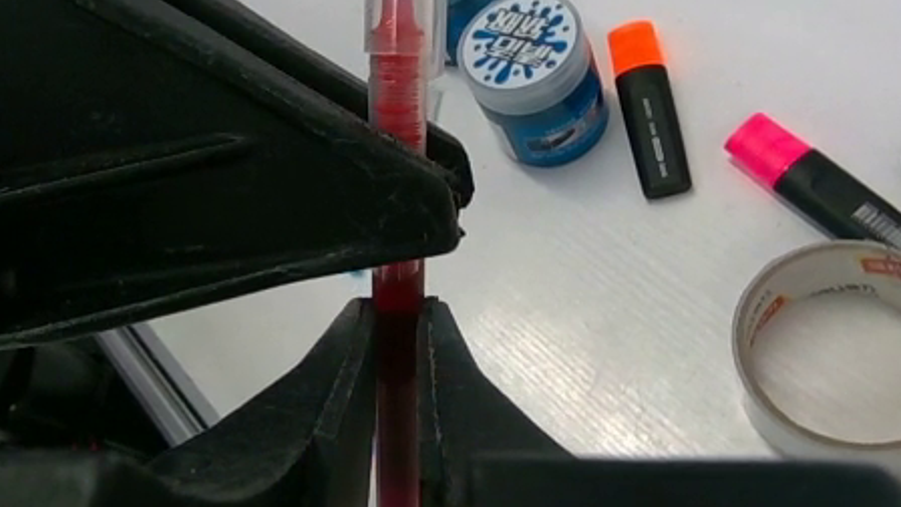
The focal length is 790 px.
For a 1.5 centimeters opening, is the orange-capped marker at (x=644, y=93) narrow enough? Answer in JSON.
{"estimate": false}
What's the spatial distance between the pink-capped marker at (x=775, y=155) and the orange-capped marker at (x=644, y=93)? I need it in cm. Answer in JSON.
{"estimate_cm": 7.5}
